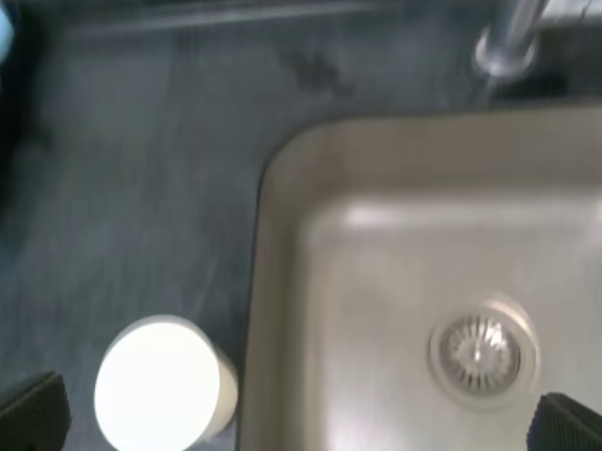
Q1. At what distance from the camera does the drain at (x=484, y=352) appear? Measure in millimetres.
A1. The drain at (x=484, y=352) sits about 511 millimetres away.

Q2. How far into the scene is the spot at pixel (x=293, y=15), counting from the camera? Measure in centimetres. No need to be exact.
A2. 49 centimetres.

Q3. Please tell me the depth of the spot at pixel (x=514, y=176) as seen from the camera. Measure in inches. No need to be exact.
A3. Depth: 20 inches.

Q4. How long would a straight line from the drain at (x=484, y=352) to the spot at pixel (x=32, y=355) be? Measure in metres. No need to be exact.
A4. The distance is about 0.44 metres.

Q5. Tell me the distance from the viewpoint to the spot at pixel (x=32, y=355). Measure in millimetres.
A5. Around 385 millimetres.

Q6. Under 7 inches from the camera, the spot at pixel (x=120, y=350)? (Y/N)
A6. N.

